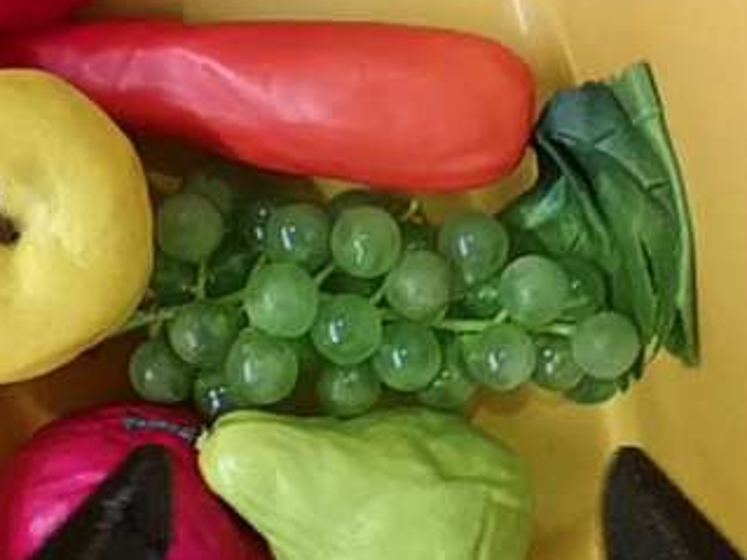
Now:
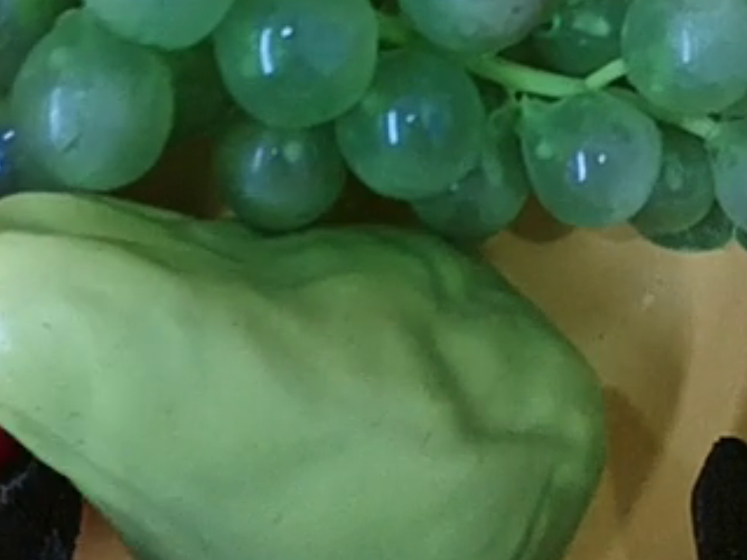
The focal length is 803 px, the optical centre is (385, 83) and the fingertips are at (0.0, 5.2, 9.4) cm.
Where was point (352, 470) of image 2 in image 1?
[389, 498]
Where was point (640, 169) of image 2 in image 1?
[519, 355]
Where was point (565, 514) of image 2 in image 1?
[503, 518]
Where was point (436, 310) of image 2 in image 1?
[423, 433]
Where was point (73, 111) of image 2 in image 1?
[256, 368]
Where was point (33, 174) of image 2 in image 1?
[239, 400]
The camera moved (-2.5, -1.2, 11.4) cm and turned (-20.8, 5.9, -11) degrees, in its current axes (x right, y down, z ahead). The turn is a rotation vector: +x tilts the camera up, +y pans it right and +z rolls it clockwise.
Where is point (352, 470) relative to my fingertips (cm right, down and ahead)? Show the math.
In image 1: (389, 498)
Lens distortion: too large to triangulate
Depth ≈ 7.5 cm
Right of the camera ≈ -0.3 cm
Down from the camera ≈ 3.9 cm
Offset = (right, down, depth) − fingertips = (-0.3, 3.9, 7.5) − (0.0, 5.2, 9.4) = (-0.3, -1.3, -1.9) cm
If I closed now, would that point be between the fingertips? no
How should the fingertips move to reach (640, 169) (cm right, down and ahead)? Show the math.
In image 1: (519, 355)
Lens distortion: large, but it has little effect on this depth
Corrected for the turn = (519, 355) rotated by (20.8, -5.9, 11) degrees = (406, 65)
Disparity in x = 406 − 640 = -234 px
Pixels from centre = 406 − 385 = 21 px
Depth = (focal length × move right − pixels from centre × move ahead) ÷ disparity = (803 × (-2.5) − 21 × 11.4) ÷ (-234) = (-2007.5 − 239.4) ÷ (-234) = -2246.9 ÷ (-234) = 9.6 cm
Right of the camera ≈ 3.2 cm
Down from the camera ≈ 1.1 cm
Offset = (right, down, depth) − fingertips = (3.2, 1.1, 9.6) − (0.0, 5.2, 9.4) = (3.2, -4.1, 0.2) cm
If I closed now, would that point be between the fingertips? no
